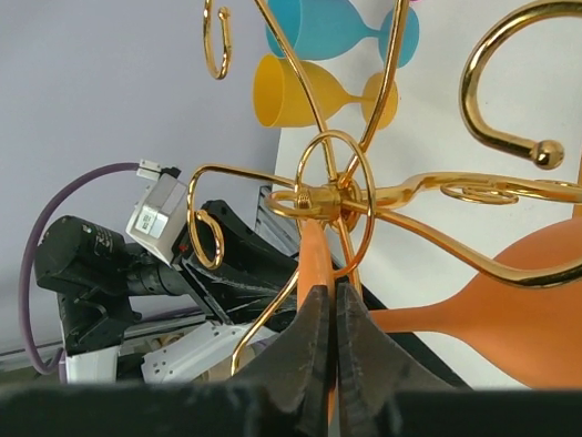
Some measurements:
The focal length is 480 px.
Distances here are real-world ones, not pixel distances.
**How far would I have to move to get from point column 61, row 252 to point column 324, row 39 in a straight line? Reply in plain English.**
A straight line from point column 61, row 252 to point column 324, row 39 would be 13.2 inches long.

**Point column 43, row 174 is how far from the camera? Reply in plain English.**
Measured from the camera, point column 43, row 174 is 31.0 inches away.

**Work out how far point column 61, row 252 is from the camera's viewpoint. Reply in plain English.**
From where the picture was taken, point column 61, row 252 is about 17.7 inches away.

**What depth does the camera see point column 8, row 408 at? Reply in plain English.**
Point column 8, row 408 sits 1.3 inches from the camera.

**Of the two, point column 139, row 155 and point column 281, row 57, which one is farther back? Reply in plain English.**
Measured from the camera, the farther of point column 139, row 155 and point column 281, row 57 is point column 139, row 155.

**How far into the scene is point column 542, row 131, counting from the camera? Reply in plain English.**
Point column 542, row 131 appears at a camera distance of 17.1 inches.

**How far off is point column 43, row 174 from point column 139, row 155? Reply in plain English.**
The distance from point column 139, row 155 to point column 43, row 174 is 5.7 inches.

